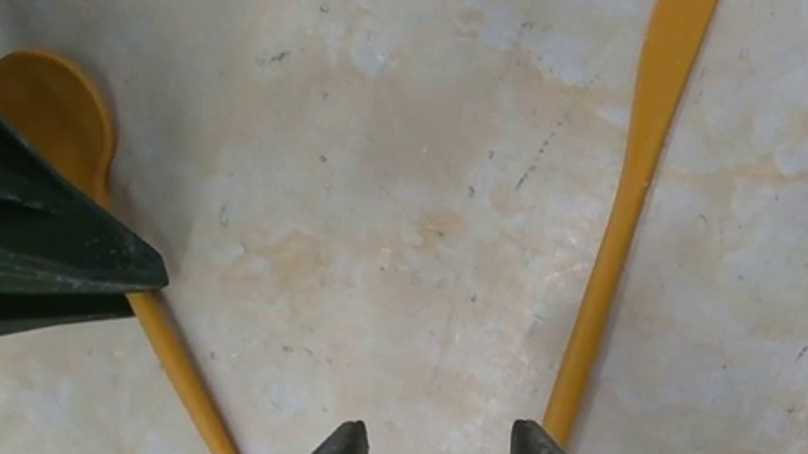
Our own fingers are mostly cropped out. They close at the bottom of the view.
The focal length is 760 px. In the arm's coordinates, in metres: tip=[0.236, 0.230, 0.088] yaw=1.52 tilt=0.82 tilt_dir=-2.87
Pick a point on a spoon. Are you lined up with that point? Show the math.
Spoon: pixel (41, 92)
Spot straight below the gripper: (527, 377)
Offset right in the picture ≈ -0.162 m
Offset up in the picture ≈ 0.087 m
Picture right, in the arm's axes = (cos(yaw), sin(yaw)) = (cos(1.52), sin(1.52)) = (0.051, 0.999)
Picture up, in the arm's axes = (-sin(yaw), cos(yaw)) = (-0.999, 0.051)
Move = offset right × picture right + offset up × picture up = -0.162 × (0.051, 0.999) + 0.087 × (-0.999, 0.051) = (-0.095, -0.157) m
Target = tip + move = (0.236, 0.230) + (-0.095, -0.157) = (0.141, 0.073) m
Length of the move = √((-0.095)² + (-0.157)²) = 0.184 m
Lined up (within 0.02 m)? 0.184 ≥ 0.02, so no
